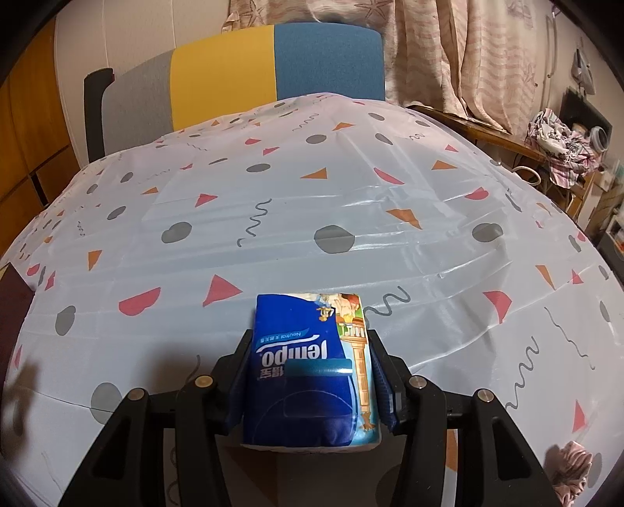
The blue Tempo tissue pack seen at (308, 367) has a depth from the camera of 8.7 centimetres.
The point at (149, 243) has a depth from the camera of 18.4 centimetres.
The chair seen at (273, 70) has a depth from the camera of 57.1 centimetres.
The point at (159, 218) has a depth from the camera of 21.0 centimetres.
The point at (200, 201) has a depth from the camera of 22.8 centimetres.
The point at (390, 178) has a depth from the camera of 24.0 centimetres.
